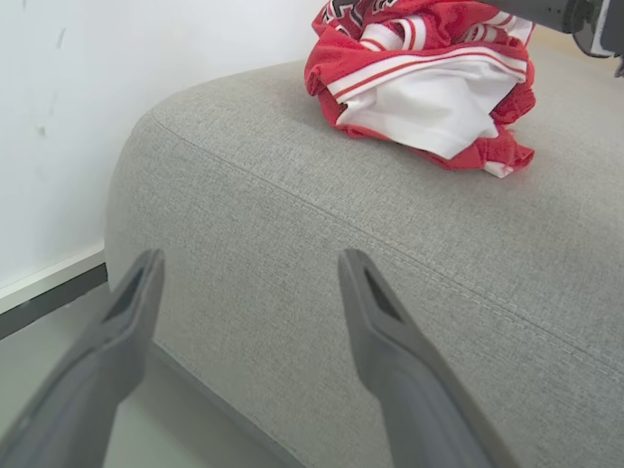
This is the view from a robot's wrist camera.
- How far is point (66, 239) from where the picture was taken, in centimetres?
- 51.0 centimetres.
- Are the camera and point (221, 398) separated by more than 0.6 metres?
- No.
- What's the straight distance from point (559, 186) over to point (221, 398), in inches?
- 13.4 inches.
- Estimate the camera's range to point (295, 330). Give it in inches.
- 12.6 inches.
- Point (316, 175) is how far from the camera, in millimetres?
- 325 millimetres.
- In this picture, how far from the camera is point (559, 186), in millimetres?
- 357 millimetres.
